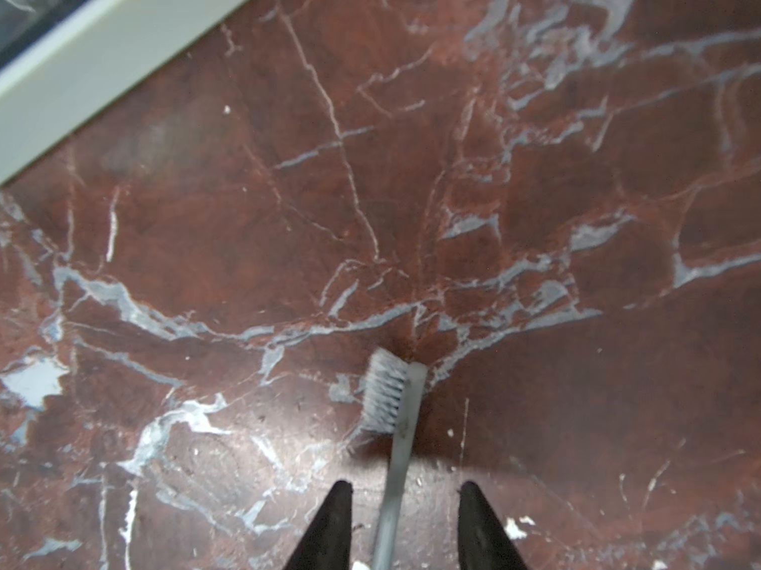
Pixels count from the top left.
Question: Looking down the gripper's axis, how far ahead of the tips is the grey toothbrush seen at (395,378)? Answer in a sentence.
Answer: Along where the gripper points, the separation between its tips and the grey toothbrush seen at (395,378) is 0.8 in.

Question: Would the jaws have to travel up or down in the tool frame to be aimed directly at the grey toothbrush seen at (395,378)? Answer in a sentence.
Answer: In the gripper's frame, pointing straight at the grey toothbrush seen at (395,378) requires the gripper to move up.

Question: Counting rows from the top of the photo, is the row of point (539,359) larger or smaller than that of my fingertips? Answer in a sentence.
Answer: The row number is smaller for point (539,359).

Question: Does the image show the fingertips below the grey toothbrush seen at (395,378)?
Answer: Yes.

